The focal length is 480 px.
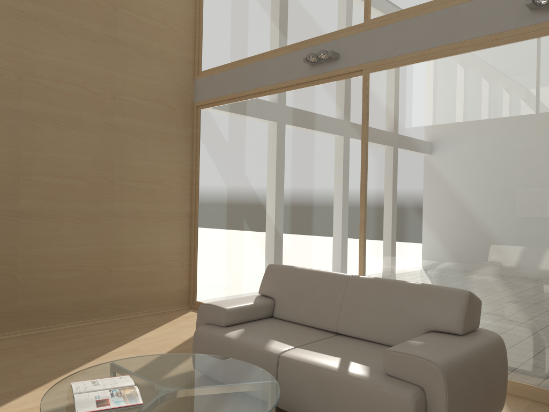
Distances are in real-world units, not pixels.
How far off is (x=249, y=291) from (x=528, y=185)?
317 cm

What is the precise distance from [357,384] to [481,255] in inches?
66.2

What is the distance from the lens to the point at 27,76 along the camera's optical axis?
479cm

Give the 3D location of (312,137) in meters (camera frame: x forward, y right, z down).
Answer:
(4.89, 0.39, -0.70)

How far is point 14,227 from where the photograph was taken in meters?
4.72

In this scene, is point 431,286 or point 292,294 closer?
point 431,286

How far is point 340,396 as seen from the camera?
8.66 ft

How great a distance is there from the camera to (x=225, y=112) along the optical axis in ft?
19.2

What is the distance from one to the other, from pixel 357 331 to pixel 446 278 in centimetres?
102

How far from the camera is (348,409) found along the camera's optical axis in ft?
8.53

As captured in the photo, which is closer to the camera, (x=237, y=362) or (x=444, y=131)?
(x=237, y=362)

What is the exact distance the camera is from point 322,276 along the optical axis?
3709 millimetres

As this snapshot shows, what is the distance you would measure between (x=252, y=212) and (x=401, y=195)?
1.93 metres

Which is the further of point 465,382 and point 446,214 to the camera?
point 446,214

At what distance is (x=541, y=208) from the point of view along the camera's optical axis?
3386mm

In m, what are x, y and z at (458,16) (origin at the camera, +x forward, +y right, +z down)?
(3.83, 1.48, -1.52)

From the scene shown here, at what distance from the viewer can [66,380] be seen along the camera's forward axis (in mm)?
2580

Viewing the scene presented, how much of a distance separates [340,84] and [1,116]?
3.32 metres

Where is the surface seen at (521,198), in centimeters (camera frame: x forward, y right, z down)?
(348, 181, -5)

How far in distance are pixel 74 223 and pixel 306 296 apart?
286 centimetres

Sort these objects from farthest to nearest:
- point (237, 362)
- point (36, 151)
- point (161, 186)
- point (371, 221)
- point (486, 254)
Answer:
point (161, 186) > point (36, 151) > point (371, 221) > point (486, 254) > point (237, 362)

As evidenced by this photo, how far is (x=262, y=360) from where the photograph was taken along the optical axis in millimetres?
3079

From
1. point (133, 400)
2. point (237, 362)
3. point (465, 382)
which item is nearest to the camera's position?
point (133, 400)
